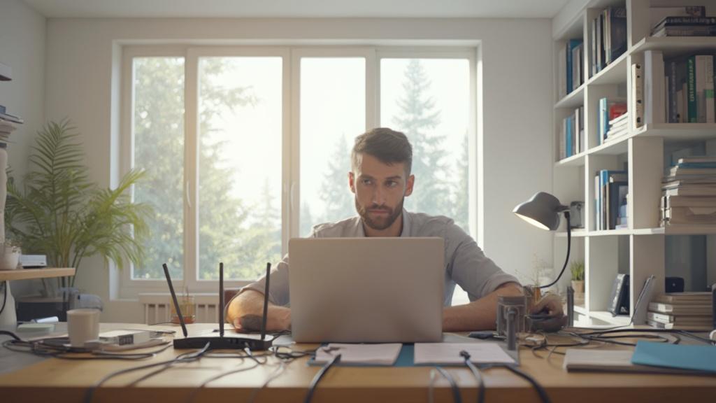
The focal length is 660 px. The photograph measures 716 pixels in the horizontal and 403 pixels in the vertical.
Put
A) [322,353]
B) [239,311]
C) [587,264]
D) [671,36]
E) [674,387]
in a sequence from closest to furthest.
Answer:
[674,387], [322,353], [239,311], [671,36], [587,264]

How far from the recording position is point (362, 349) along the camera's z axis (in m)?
1.53

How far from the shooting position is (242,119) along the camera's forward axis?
487 centimetres

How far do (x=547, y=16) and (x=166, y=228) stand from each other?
3.12 meters

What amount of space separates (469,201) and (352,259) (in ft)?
11.1

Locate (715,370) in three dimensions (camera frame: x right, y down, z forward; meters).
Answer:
(0.68, 0.32, 1.27)

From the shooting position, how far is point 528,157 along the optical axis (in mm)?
4691

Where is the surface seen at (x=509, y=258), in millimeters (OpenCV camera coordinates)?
(1056, 398, 4629)

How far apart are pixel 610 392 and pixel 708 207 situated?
7.08 feet

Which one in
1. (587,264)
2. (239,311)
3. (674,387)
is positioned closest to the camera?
(674,387)

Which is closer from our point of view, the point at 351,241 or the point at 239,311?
the point at 351,241

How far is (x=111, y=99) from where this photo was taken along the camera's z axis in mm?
4734

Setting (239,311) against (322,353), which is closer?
(322,353)

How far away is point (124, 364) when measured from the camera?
144 centimetres

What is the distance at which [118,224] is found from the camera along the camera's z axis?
4480mm

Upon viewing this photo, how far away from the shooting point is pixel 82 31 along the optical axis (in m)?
4.73

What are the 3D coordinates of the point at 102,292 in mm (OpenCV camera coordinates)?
(-1801, 643, 4676)

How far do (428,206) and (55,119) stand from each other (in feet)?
8.93

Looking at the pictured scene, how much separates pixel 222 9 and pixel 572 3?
2.32 m

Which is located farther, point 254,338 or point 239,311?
point 239,311

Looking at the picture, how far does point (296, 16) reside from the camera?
4.66 meters

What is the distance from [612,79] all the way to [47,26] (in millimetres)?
3835

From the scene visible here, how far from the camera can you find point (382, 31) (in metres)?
4.71
